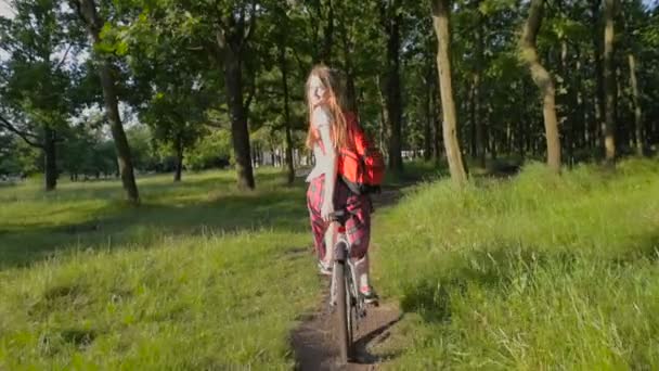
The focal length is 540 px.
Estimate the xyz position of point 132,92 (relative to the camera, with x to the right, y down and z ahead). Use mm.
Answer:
(-9202, -4335, 25281)

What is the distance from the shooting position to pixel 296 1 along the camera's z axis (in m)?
18.6

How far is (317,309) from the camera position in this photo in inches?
230

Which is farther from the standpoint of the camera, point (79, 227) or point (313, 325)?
point (79, 227)

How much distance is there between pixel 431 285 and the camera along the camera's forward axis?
5.56m

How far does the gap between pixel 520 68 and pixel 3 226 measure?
1618cm

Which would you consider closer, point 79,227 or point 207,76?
point 79,227

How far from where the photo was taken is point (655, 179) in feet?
37.8

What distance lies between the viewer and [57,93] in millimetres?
27312

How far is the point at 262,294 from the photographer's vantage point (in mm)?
6461

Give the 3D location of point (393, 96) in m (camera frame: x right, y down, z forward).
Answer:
(3.34, -4.63, 27.98)

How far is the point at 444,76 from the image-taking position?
1243cm

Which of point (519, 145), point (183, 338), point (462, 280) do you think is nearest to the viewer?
point (183, 338)

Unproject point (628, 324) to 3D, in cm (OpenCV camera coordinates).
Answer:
(191, 89, 345)

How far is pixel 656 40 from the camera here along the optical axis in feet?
61.9

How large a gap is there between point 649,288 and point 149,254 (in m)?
6.48

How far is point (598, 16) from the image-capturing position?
23.2 m

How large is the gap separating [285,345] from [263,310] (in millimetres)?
1363

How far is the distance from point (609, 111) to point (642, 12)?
7.40 meters

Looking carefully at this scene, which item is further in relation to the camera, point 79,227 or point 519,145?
point 519,145

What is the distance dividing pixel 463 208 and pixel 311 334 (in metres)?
5.85

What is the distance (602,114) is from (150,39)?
72.0 ft

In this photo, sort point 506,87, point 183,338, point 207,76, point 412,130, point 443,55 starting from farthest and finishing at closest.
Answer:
1. point 412,130
2. point 506,87
3. point 207,76
4. point 443,55
5. point 183,338
